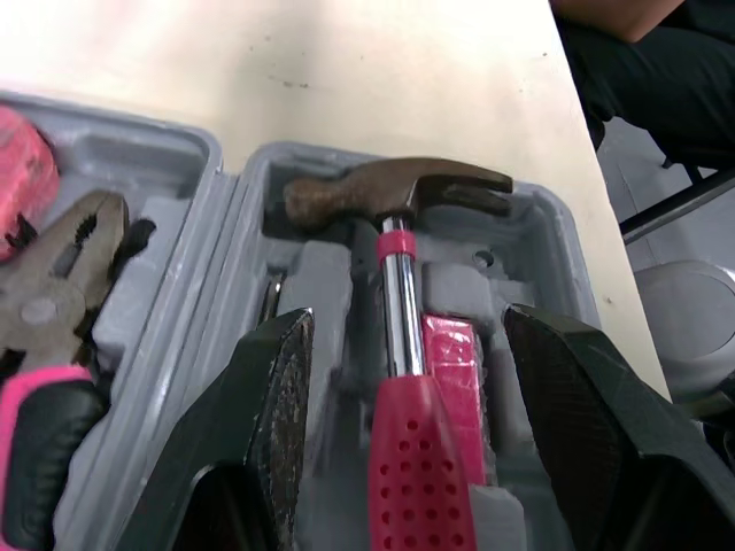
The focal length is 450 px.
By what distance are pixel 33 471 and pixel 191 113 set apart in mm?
141

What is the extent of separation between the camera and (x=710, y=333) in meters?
0.252

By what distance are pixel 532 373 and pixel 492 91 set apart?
182mm

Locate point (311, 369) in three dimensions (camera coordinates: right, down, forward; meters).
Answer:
(-0.016, 0.024, 0.119)

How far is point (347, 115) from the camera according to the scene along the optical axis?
0.660ft

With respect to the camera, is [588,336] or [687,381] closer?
[588,336]

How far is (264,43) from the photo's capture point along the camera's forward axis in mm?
220

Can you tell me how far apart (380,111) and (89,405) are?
0.539 ft

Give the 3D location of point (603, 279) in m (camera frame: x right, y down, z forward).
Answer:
(0.091, 0.000, 0.175)

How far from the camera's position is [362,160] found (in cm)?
15.8

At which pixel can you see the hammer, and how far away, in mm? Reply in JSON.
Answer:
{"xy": [396, 196], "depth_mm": 143}

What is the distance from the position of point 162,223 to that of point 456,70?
0.176m

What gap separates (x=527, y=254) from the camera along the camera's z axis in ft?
0.535

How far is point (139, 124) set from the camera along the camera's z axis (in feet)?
0.492

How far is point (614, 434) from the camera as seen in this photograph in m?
0.061

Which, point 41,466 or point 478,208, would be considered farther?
point 478,208

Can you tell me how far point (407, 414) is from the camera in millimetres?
106

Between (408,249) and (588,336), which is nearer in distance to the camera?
(588,336)
